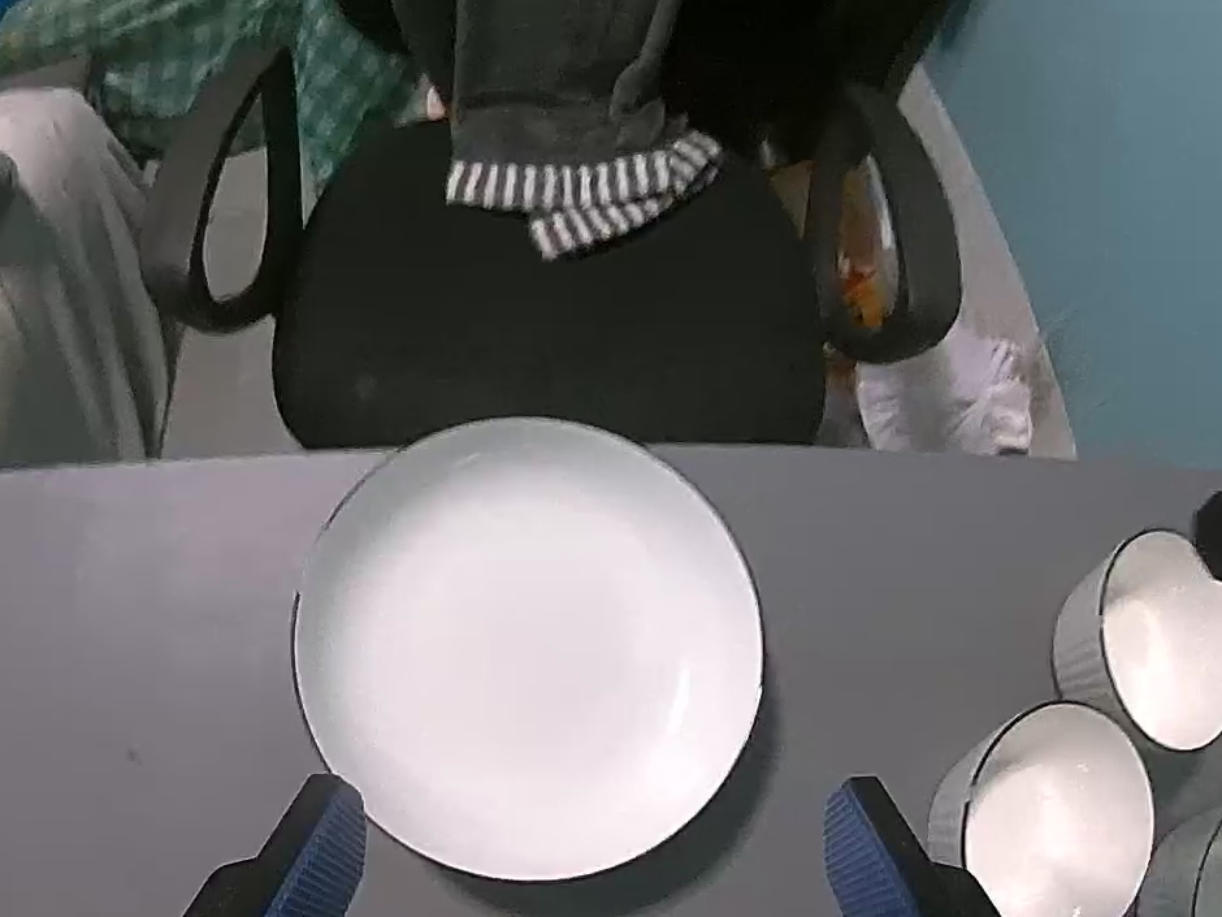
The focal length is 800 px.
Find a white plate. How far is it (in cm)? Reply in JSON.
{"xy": [525, 635], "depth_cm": 32.7}
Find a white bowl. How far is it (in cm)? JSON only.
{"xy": [1045, 812], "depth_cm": 32.6}
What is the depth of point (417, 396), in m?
0.607
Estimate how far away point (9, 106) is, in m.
0.701
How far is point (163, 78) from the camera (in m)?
1.034
